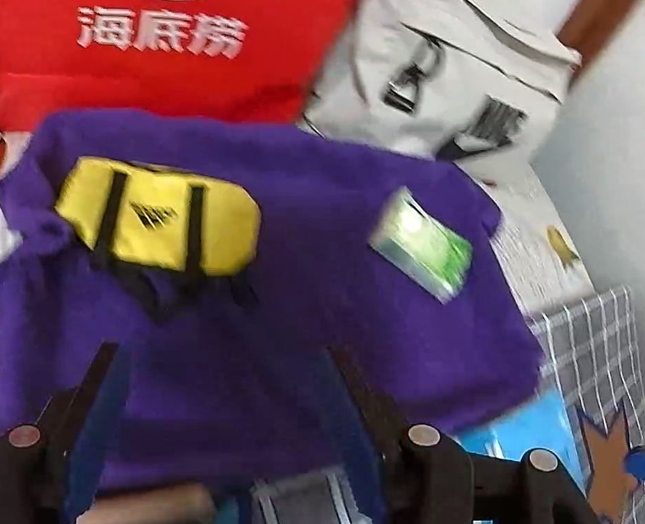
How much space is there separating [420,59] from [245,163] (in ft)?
0.524

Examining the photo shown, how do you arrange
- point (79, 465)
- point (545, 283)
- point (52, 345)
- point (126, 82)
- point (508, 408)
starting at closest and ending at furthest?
point (79, 465), point (52, 345), point (126, 82), point (508, 408), point (545, 283)

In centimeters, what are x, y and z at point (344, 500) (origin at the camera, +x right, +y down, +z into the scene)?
(1.9, 13.6, 21.9)

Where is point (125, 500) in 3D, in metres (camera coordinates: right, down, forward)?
(-0.064, 0.086, 0.122)

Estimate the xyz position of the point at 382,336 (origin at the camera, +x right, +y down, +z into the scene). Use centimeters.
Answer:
(4.1, 4.9, 28.0)

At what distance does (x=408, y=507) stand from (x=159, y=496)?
10.2cm

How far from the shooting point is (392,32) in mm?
288

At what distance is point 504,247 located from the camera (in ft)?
1.365

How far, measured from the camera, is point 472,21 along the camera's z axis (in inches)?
11.61

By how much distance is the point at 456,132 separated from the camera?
1.137 feet

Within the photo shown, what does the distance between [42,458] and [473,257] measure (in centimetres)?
33.0

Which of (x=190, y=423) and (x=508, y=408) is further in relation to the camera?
(x=508, y=408)

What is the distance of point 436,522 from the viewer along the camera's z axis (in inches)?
2.34

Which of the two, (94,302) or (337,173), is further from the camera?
(337,173)

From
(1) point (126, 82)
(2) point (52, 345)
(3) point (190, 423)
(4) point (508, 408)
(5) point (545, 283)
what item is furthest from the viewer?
(5) point (545, 283)

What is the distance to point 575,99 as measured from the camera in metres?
0.588

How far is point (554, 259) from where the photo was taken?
0.455m

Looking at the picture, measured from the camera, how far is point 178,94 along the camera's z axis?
25.0 cm

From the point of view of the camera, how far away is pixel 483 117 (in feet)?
1.147

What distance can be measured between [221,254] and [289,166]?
10.3 cm

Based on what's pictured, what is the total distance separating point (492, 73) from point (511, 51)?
0.141 ft

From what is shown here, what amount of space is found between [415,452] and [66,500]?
0.214 ft
